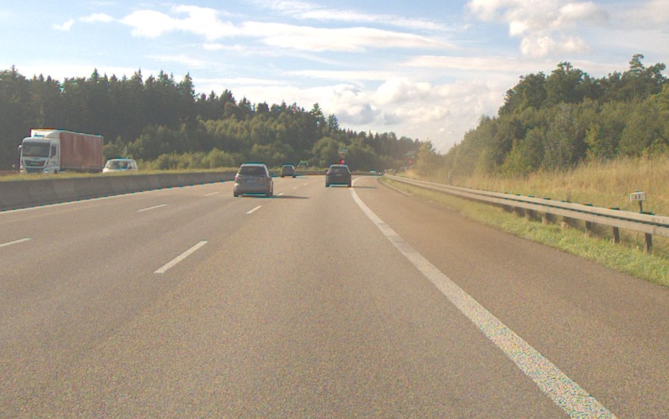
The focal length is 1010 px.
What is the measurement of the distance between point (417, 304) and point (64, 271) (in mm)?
5561

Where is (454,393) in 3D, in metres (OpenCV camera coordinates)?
(0.81, 1.17, 6.85)

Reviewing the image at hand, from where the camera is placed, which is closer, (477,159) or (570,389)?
(570,389)

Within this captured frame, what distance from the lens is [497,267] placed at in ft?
50.7

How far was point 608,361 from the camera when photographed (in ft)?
26.6

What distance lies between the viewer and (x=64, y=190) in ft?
139

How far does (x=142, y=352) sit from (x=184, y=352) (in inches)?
13.1

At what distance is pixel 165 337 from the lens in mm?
8931

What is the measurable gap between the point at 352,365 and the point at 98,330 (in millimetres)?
2748

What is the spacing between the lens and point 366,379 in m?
7.28

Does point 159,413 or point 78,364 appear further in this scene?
point 78,364

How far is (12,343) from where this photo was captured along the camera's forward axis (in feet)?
28.1

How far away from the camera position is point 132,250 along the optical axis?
1784 cm

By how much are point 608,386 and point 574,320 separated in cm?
304

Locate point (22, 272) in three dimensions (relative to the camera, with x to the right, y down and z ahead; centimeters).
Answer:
(-433, 83, 1409)

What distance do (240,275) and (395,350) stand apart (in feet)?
19.4

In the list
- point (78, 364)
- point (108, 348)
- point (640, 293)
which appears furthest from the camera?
point (640, 293)

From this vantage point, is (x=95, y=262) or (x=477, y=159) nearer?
(x=95, y=262)

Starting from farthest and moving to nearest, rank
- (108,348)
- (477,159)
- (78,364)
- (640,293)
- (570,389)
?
(477,159), (640,293), (108,348), (78,364), (570,389)

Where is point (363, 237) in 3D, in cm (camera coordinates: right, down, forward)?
(60, 57, 2137)

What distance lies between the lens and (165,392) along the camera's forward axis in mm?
6793

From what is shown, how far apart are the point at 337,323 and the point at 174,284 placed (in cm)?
369

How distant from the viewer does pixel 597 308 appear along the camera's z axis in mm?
11062
